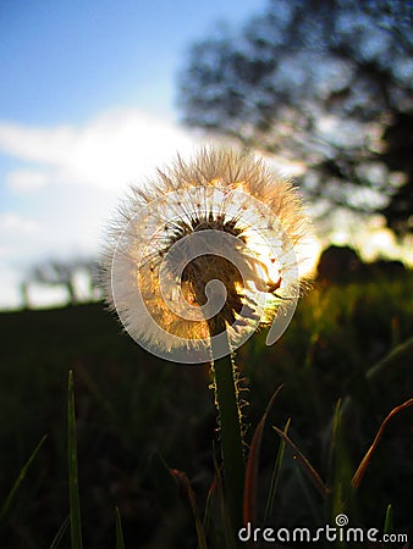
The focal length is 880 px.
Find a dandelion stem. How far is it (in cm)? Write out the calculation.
Position in the image: (230, 434)
Endpoints: (213, 344), (237, 527)
Size in the image = √((237 - 213)² + (527 - 344)²) = 185 px
Physical size ≈ 3.5 cm
Depth = focal length × physical size / size in the image = 880 × 3.5 / 185 = 16.6 cm
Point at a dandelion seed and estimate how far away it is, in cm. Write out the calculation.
Position in the image: (207, 255)
Endpoints: (136, 338), (275, 175)
Size in the image = √((275 - 136)² + (338 - 175)²) = 214 px
Physical size ≈ 4.5 cm
Depth = focal length × physical size / size in the image = 880 × 4.5 / 214 = 18.5 cm
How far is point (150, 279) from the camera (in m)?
0.19
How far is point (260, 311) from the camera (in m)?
0.18
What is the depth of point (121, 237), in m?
0.19
